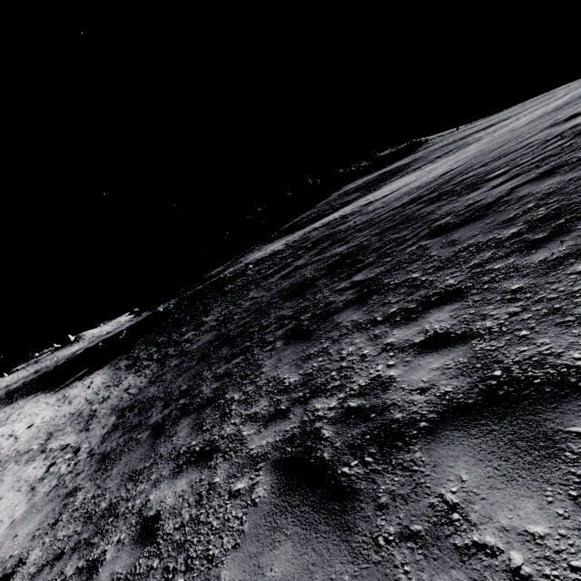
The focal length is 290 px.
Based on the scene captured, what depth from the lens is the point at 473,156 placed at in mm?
13805

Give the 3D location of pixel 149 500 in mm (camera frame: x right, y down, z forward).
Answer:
(-2058, 3063, 4234)

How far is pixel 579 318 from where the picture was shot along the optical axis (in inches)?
90.8

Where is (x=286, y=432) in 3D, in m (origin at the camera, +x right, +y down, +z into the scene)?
(-0.05, 1.73, 3.53)

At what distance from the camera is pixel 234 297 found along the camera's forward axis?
20766mm

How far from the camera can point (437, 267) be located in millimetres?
5094

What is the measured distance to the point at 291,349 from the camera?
6156 mm

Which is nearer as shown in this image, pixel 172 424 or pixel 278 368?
pixel 278 368

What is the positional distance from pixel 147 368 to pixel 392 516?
17981 mm

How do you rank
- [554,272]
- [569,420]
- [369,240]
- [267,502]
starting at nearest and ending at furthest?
[569,420] → [267,502] → [554,272] → [369,240]

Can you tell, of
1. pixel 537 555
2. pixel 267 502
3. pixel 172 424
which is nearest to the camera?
pixel 537 555

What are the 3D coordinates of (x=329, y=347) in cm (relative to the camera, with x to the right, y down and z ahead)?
(69, 99, 505)

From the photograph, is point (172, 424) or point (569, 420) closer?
point (569, 420)

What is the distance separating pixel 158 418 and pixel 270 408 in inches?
203

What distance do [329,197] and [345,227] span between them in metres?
48.7

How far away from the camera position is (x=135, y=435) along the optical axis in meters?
7.96

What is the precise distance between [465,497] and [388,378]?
59.9 inches

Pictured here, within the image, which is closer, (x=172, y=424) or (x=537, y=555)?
(x=537, y=555)

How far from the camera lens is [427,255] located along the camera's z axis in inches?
231

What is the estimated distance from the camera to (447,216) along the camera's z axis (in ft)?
24.0

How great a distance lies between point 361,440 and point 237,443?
216cm

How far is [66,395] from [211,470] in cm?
2441

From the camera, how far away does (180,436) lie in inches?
230
